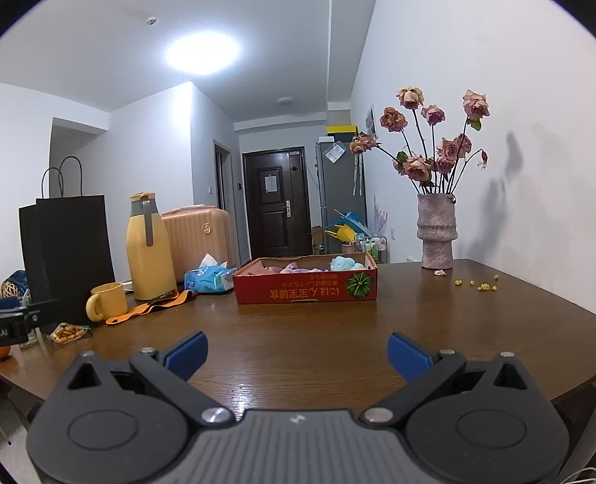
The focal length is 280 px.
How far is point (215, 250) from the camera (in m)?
0.86
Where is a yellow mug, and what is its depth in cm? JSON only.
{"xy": [106, 303], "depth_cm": 56.8}
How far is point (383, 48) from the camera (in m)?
1.50
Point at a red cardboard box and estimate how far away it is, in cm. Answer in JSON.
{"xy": [253, 286], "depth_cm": 63.3}
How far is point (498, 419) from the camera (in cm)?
4.5
